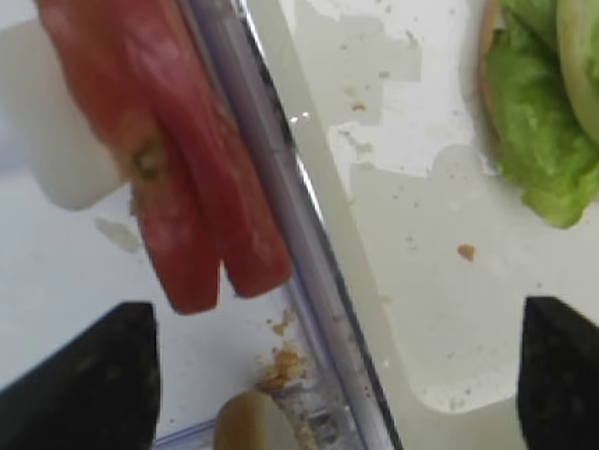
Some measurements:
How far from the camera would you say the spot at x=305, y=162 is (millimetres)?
Approx. 203 mm
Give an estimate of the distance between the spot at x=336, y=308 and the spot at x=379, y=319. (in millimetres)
Approx. 15 mm
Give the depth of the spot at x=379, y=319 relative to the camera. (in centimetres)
Approx. 22.7 cm
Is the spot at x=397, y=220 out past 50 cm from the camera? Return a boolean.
False
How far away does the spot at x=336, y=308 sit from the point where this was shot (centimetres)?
Approx. 22.7 cm
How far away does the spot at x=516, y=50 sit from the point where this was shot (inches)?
Approx. 6.9 in
